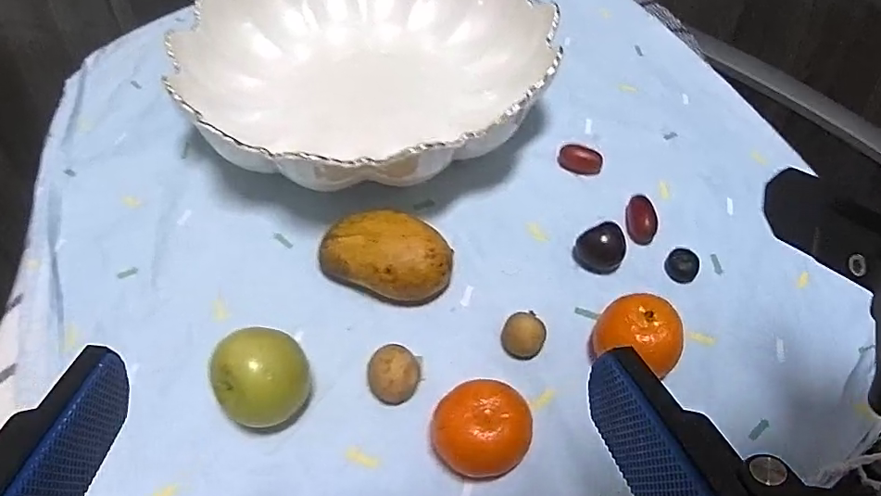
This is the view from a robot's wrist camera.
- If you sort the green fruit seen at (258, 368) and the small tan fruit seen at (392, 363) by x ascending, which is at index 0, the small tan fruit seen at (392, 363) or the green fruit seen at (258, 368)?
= the green fruit
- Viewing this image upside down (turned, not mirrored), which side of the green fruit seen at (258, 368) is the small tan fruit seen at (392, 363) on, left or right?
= left
